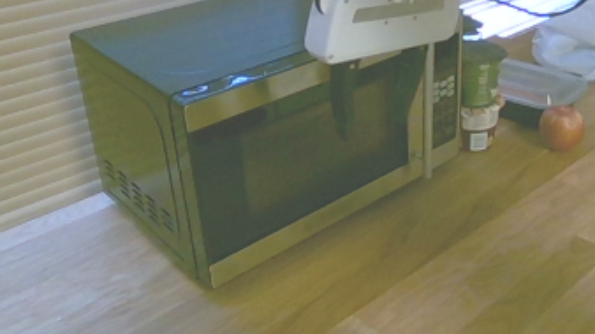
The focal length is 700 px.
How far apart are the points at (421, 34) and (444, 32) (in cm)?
4.0
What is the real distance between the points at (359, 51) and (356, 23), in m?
0.033
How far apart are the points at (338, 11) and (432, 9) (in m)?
0.139
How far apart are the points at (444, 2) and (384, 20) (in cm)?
9.6
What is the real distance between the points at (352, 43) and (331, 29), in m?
0.035
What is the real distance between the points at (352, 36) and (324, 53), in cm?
3.5
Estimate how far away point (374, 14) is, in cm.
70.1
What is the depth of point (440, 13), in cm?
77.6
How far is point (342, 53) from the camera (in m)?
0.684
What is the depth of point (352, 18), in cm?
68.0
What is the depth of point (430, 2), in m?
0.759
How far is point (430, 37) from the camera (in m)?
0.779
